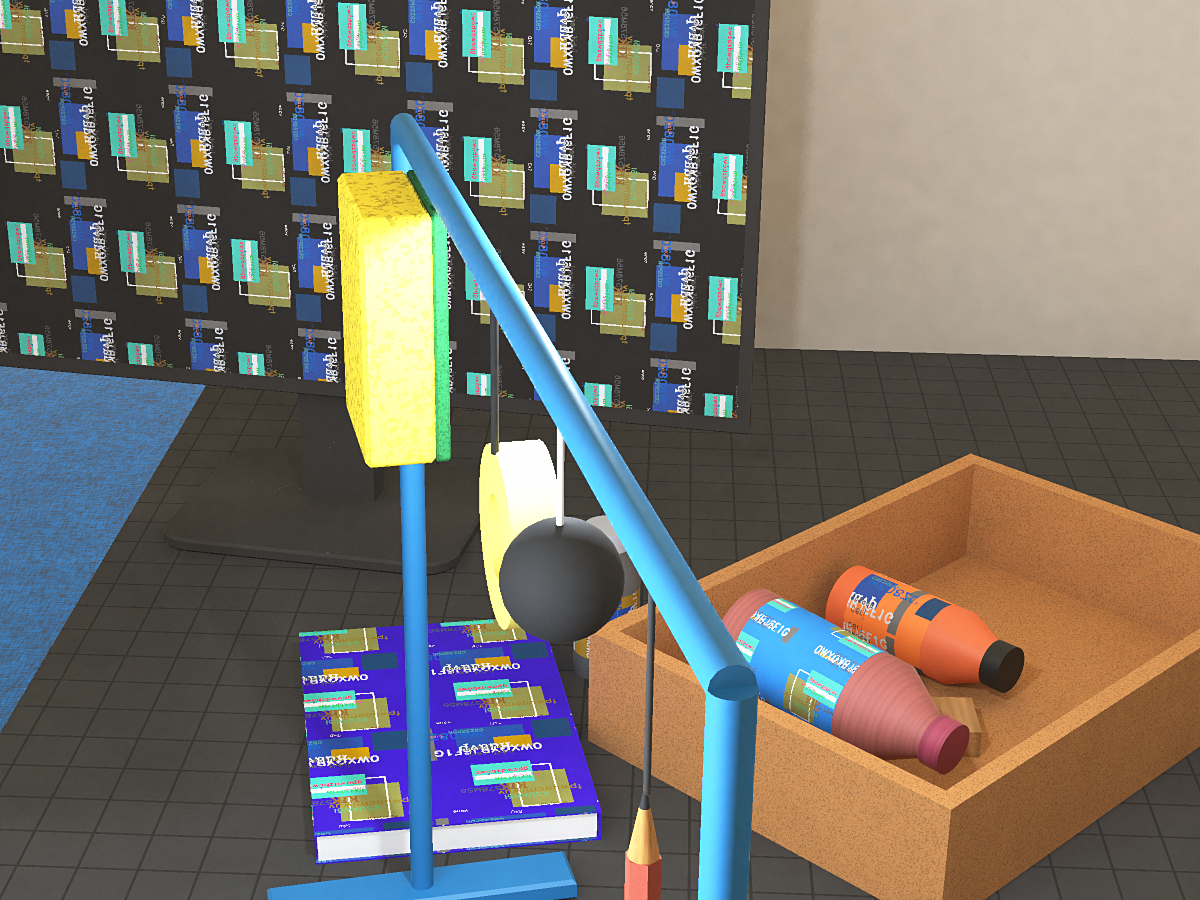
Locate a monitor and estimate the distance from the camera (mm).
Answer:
[236, 228], 1438 mm

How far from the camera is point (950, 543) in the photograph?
144.2 cm

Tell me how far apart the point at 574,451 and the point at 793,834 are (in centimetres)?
59.3

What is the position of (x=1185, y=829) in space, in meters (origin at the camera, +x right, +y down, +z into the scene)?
(0.330, 0.214, 1.153)

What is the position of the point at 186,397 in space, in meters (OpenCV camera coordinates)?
(-0.761, -0.097, 3.765)

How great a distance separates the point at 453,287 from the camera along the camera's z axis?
142.2 centimetres

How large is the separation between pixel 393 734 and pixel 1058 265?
0.870 m

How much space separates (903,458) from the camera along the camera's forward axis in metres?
1.627

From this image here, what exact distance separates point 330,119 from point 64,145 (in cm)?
20.0

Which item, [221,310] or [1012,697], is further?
[221,310]

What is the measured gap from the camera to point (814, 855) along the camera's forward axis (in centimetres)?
111.6

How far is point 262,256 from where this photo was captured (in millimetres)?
1442

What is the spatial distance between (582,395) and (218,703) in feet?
2.351

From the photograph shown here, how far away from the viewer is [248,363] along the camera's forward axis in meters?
1.478

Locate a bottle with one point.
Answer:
(842, 683)

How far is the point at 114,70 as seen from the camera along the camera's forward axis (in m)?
1.410

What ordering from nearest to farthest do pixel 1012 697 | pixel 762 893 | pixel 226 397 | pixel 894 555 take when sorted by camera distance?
pixel 762 893
pixel 1012 697
pixel 894 555
pixel 226 397

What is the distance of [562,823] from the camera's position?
113.0 cm

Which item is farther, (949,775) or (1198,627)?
(1198,627)
